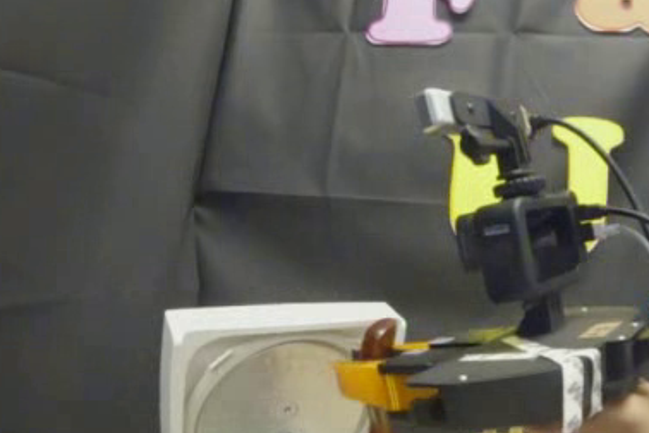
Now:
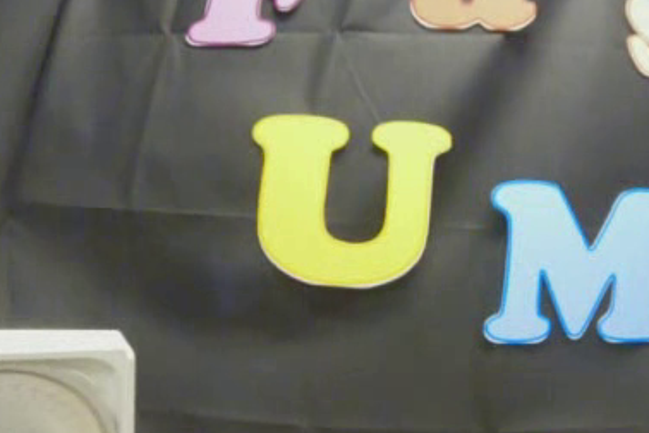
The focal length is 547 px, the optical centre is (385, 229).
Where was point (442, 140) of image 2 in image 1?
[614, 134]
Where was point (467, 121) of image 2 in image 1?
[635, 117]
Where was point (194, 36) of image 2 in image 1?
[375, 35]
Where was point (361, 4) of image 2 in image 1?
[530, 7]
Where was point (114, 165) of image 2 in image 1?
[306, 156]
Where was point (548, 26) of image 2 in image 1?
out of view
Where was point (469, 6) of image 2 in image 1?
[629, 10]
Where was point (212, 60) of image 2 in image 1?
[394, 58]
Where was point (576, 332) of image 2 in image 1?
out of view
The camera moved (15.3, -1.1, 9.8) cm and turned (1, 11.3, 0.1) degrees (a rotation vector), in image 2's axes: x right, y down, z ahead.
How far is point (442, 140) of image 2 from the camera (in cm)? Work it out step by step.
Match in image 1: (614, 134)
Lens distortion: too large to triangulate
Depth ≈ 102.7 cm
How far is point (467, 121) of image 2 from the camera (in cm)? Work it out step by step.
Match in image 1: (635, 117)
Lens distortion: too large to triangulate
Depth ≈ 103.4 cm
